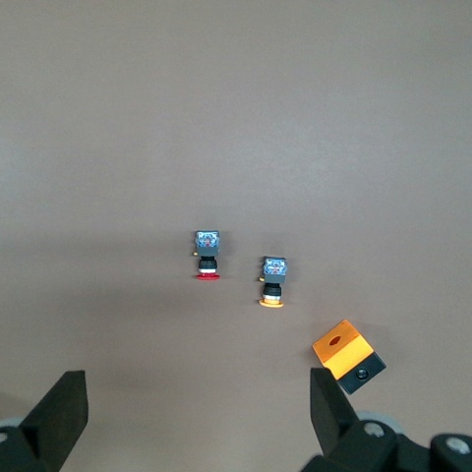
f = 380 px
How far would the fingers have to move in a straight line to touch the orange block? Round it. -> Around 45cm
